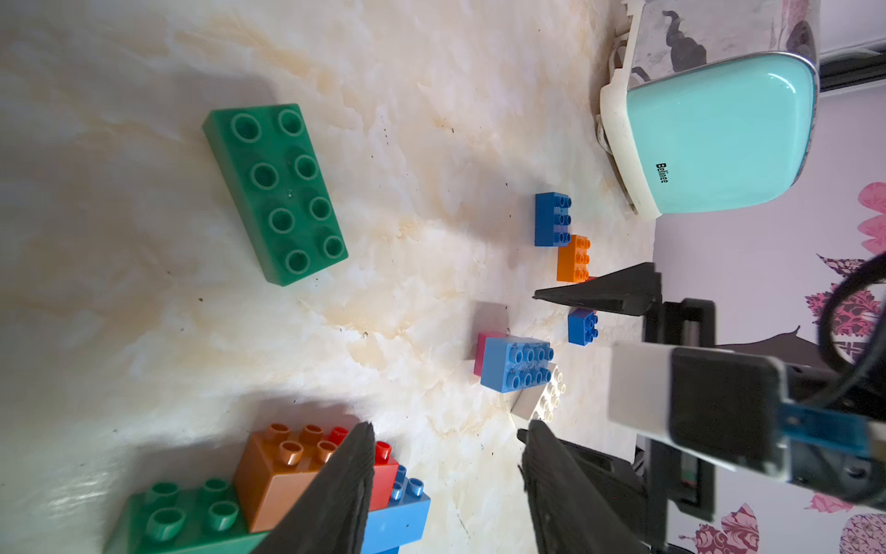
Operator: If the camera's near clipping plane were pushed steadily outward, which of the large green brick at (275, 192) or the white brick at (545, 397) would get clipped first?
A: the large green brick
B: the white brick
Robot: A
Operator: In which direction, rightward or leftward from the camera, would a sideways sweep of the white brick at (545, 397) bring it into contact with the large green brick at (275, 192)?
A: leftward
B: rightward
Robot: A
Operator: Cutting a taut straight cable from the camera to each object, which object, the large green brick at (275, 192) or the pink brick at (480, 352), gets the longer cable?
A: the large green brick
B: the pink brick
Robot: B
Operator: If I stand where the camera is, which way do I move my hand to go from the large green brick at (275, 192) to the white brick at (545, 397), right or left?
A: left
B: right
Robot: B
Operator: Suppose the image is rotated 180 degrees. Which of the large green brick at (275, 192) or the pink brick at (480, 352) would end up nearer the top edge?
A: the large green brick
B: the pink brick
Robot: B
